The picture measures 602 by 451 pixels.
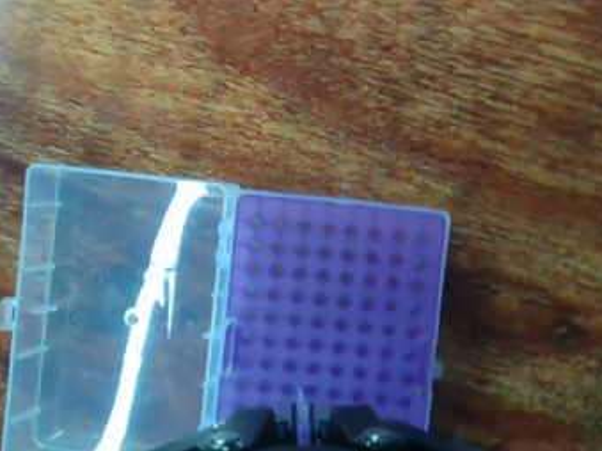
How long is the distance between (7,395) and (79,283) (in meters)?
0.054

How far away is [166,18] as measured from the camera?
344 mm

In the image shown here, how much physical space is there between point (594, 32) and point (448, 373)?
0.520 feet

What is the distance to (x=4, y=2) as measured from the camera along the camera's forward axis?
346 mm

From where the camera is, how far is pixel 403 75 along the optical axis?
0.341 metres

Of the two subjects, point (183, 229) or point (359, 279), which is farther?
point (183, 229)

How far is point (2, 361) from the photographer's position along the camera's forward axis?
0.359 meters

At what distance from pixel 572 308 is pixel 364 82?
0.132 meters

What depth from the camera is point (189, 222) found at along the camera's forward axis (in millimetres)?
348

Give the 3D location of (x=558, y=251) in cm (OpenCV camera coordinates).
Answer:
(11.1, 1.1, 34.4)

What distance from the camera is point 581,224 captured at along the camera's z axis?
0.343m

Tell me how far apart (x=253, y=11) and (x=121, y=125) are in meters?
0.075

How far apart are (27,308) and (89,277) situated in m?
0.028

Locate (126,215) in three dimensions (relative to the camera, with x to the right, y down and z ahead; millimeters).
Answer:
(-75, -4, 349)

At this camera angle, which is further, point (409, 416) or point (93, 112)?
point (93, 112)

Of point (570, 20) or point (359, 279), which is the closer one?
point (359, 279)

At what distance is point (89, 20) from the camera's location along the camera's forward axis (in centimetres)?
34.5

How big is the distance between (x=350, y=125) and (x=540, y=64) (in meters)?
0.085

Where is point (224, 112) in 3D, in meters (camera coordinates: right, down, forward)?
(-0.033, -0.049, 0.346)

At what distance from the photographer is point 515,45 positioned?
0.338 meters

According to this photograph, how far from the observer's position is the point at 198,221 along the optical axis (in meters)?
0.348
